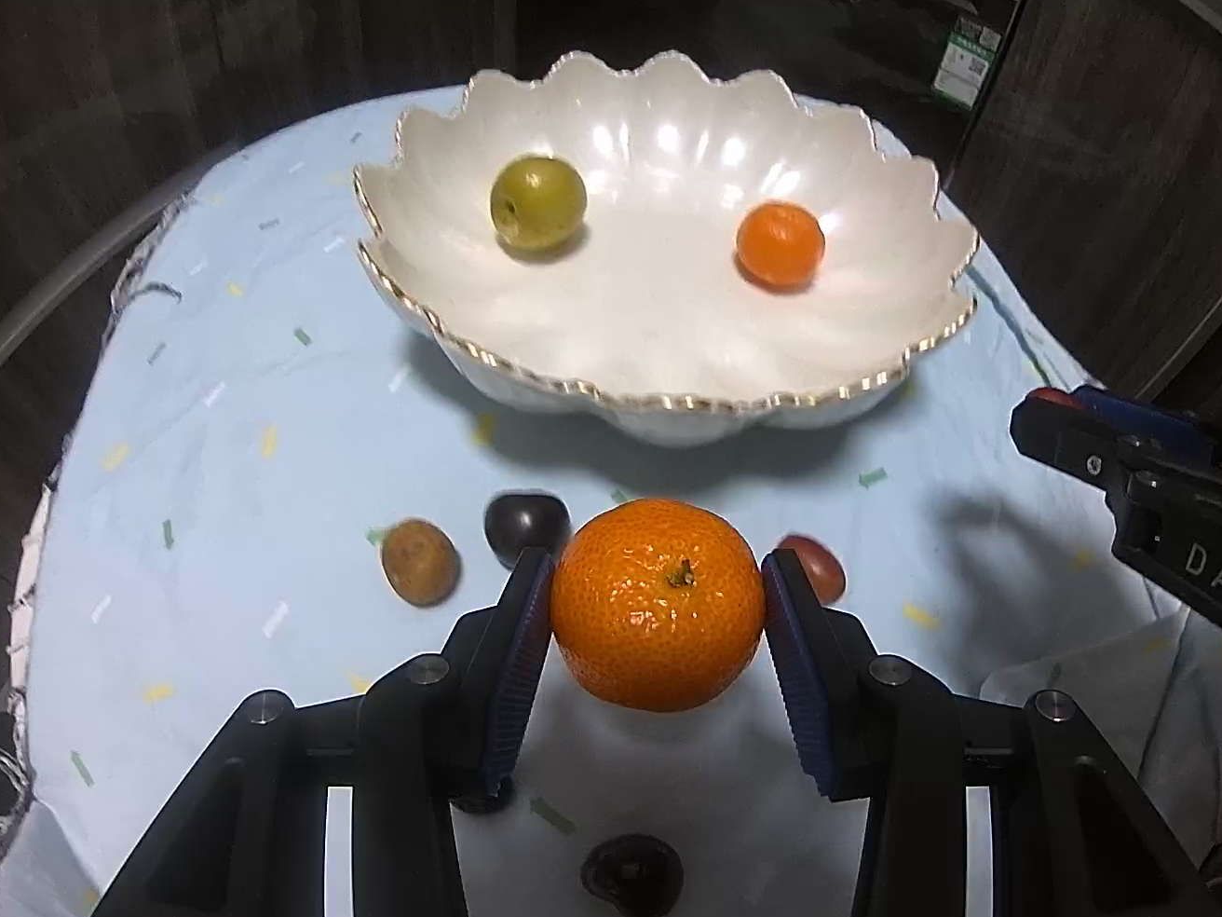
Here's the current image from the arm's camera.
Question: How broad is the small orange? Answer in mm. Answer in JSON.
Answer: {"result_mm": 44}

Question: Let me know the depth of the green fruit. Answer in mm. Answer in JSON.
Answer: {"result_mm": 247}

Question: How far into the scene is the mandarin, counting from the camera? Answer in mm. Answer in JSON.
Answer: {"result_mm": 97}

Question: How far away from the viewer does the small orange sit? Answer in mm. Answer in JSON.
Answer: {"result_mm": 258}

